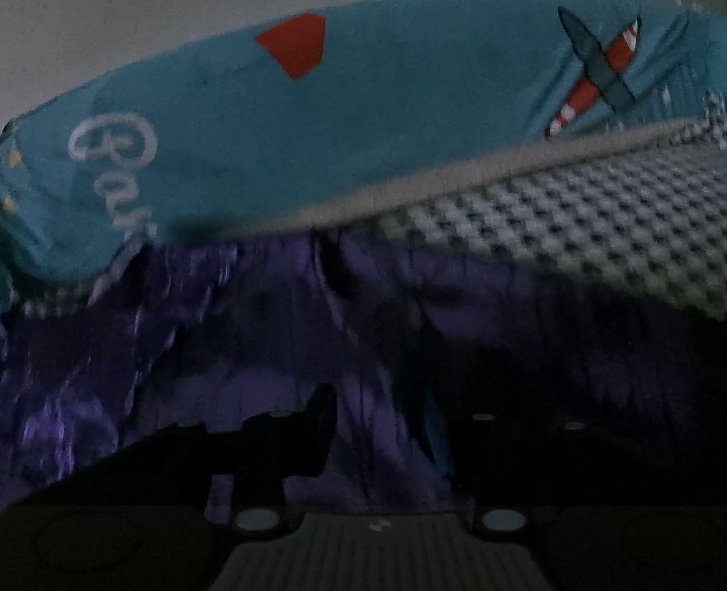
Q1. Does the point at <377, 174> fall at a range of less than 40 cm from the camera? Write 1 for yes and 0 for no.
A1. 1

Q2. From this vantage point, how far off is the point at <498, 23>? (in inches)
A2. 12.2 in

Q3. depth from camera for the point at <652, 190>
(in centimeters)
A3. 29.6 cm

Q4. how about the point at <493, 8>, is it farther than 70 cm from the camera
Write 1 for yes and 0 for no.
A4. 0

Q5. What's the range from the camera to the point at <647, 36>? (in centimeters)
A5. 32.3 cm

